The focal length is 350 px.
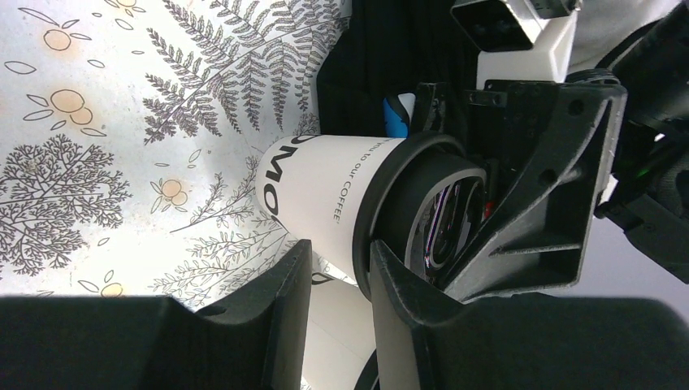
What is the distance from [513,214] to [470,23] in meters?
0.118

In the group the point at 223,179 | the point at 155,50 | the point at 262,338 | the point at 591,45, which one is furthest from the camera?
the point at 591,45

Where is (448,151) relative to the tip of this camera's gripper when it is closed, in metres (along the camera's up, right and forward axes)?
(0.040, 0.047, 0.005)

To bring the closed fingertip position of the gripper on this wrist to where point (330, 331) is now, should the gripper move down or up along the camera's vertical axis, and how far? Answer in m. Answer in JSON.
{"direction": "down", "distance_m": 0.061}

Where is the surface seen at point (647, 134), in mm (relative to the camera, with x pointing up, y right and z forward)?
(39, 181, 207)

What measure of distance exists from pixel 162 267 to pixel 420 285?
0.164 m

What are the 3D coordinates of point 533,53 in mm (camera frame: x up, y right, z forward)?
(79, 102, 188)

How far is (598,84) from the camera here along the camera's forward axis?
163 mm

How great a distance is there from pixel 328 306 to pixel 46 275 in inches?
5.78

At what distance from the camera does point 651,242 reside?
0.726 feet

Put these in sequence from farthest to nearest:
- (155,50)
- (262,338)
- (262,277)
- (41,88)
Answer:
(155,50) > (41,88) > (262,277) > (262,338)

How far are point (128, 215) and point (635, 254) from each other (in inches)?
30.31

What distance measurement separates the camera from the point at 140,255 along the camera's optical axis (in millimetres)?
187

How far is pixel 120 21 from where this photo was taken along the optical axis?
6.14 inches

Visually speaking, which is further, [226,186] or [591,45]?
[591,45]

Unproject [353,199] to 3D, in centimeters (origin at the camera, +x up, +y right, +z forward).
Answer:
(0.0, 0.3, 14.3)

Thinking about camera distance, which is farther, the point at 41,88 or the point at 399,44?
the point at 399,44

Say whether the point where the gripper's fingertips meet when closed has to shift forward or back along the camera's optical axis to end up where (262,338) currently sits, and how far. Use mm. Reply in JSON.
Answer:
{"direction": "back", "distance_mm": 88}

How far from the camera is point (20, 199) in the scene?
0.482ft

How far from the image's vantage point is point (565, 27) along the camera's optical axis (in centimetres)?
18.2

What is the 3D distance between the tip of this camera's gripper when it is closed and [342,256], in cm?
0.6

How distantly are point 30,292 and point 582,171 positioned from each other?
0.861 feet

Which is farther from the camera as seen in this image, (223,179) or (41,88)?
(223,179)

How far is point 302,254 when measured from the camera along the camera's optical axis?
124 millimetres

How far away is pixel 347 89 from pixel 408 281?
0.572 ft

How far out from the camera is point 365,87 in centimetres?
24.9

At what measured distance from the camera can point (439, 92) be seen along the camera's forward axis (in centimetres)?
23.8
